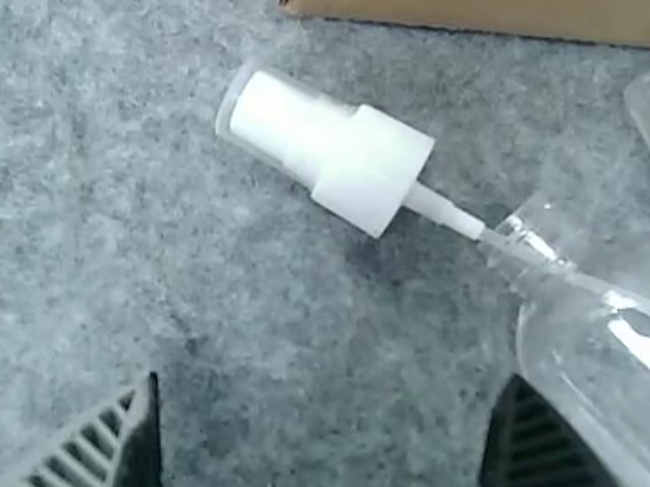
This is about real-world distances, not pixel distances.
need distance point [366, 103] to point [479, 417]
6.7 centimetres or so.

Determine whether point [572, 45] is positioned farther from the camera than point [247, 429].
yep

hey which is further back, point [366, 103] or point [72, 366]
I think point [366, 103].

